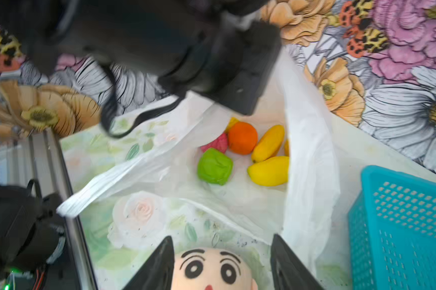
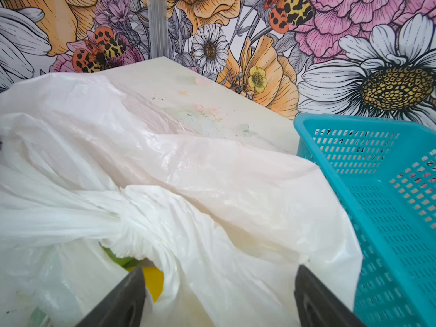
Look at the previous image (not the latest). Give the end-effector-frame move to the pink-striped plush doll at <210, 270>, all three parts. About 0.013 meters left, 0.135 meters down and 0.062 meters forward.
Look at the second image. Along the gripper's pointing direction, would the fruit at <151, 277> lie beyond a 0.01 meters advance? Yes
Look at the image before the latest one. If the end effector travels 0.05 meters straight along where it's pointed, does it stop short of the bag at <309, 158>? Yes
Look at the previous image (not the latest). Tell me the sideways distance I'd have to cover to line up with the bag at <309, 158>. My estimate is 0.100 meters right.
